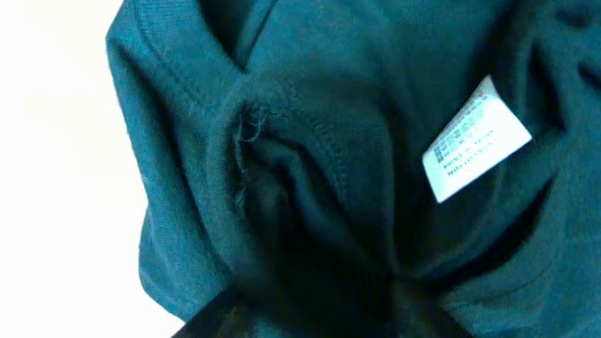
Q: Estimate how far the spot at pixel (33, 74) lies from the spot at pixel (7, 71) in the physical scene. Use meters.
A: Just about 0.017m.
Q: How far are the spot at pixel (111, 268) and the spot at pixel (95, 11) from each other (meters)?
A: It comes to 0.136m.
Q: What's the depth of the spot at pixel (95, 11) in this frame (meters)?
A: Roughly 0.188m.
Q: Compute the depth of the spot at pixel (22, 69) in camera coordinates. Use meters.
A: Approximately 0.206m.
